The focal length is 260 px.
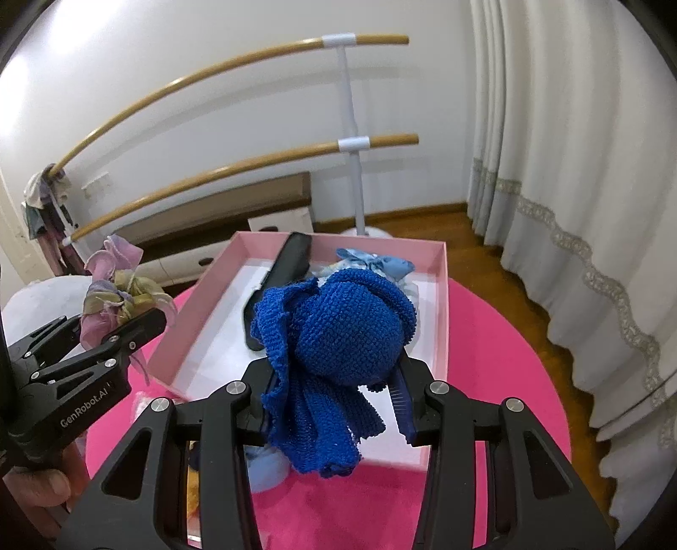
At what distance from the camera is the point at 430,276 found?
0.307 meters

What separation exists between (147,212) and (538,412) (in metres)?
1.923

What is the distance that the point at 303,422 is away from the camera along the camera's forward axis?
0.249ft

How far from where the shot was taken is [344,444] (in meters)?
0.066

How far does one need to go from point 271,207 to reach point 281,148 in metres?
0.369

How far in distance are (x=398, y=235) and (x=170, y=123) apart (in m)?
1.478

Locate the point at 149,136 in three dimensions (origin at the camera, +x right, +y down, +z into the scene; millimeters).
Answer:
(-1034, -760, 1035)

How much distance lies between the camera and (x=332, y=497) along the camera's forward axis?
152 millimetres

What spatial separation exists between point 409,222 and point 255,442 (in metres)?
1.675

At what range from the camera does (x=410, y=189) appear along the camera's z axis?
1507 mm

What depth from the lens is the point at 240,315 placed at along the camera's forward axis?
1.009 ft

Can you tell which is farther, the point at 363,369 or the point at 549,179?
the point at 549,179

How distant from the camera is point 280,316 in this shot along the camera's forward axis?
8.4cm

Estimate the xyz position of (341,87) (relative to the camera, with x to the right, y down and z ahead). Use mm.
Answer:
(29, -902, 1049)

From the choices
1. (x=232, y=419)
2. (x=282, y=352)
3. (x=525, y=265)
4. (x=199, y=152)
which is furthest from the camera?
(x=199, y=152)

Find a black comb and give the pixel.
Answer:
[284, 279]

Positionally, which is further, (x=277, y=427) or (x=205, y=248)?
(x=205, y=248)

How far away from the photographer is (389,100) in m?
1.111
